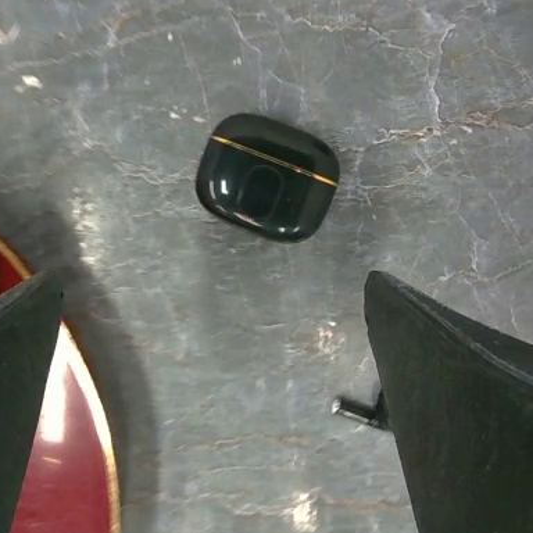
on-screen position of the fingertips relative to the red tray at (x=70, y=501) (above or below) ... above
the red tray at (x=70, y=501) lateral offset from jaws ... 6.2 centimetres left
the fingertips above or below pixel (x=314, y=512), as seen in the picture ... above
